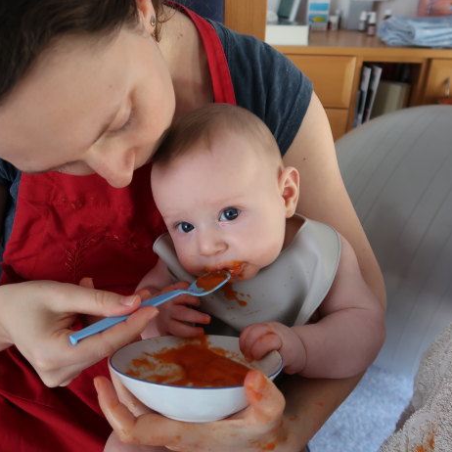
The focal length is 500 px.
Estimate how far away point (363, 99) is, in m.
2.639
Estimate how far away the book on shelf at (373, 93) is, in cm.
262.5
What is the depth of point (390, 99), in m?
2.652
